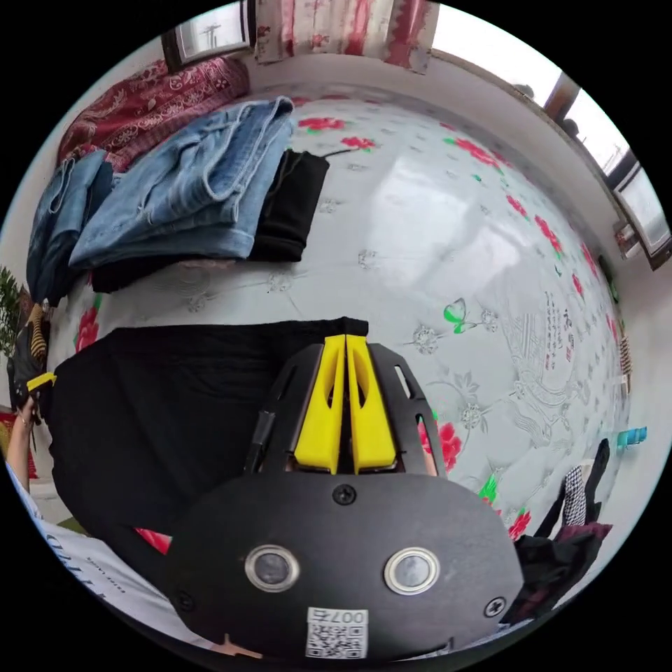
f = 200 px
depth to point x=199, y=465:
151 millimeters
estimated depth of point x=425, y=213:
237 millimeters
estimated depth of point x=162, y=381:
165 millimeters
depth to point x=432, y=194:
251 millimeters
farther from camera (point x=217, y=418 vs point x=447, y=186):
point x=447, y=186
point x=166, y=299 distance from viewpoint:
188 millimeters
